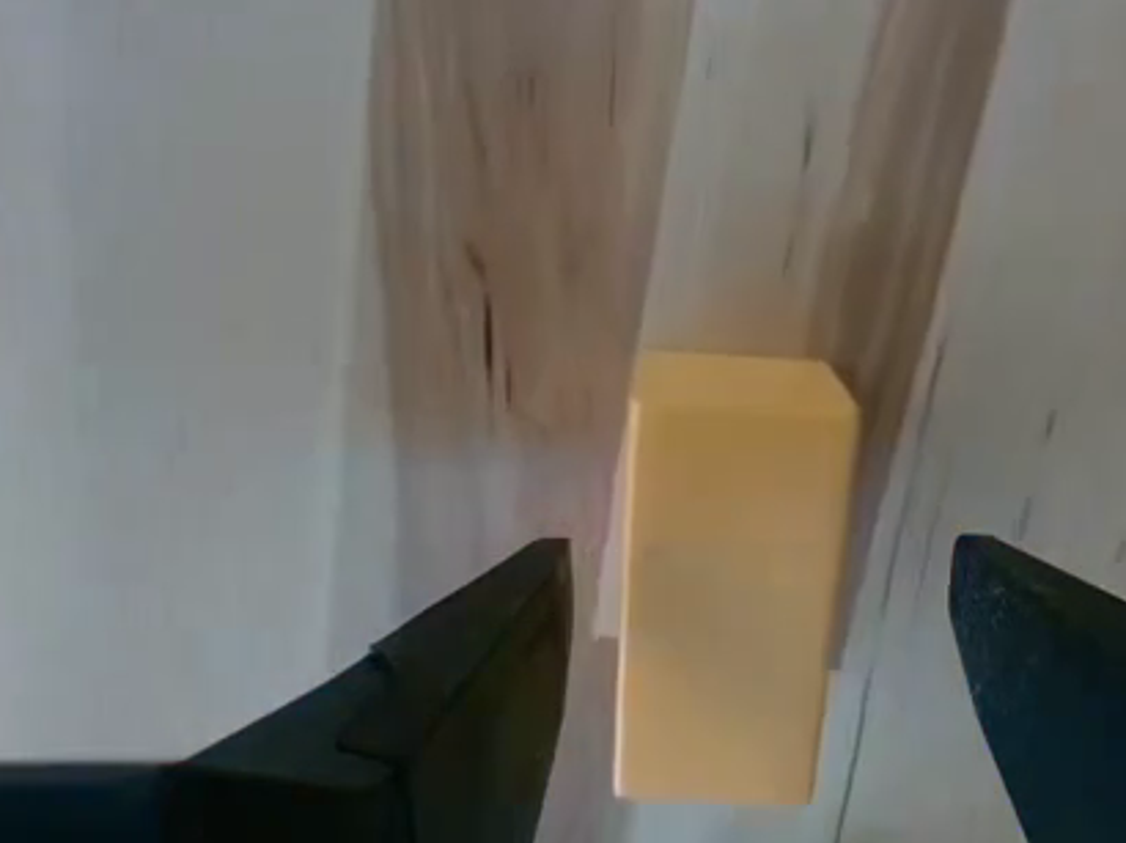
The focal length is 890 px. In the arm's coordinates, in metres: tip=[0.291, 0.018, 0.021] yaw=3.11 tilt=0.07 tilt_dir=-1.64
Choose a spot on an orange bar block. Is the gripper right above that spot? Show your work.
Orange bar block: pixel (745, 421)
Spot straight below the gripper: (769, 558)
Error right in the image ~ -0.004 m
Error up in the image ~ 0.019 m
Image right, in the arm's axes = (cos(yaw), sin(yaw)) = (cos(3.11), sin(3.11)) = (-1.000, 0.032)
Image up, in the arm's axes = (-sin(yaw), cos(yaw)) = (-0.032, -1.000)
Move = error right * image right + error up * image up = -0.004 * (-1.000, 0.032) + 0.019 * (-0.032, -1.000) = (0.003, -0.019) m
Goal = tip + move = (0.291, 0.018) + (0.003, -0.019) = (0.294, -0.001) m
Length of the move = sqrt(0.003**2 + (-0.019)**2) = 0.019 m
Lined up (within 0.02 m)? 0.019 < 0.02, so yes
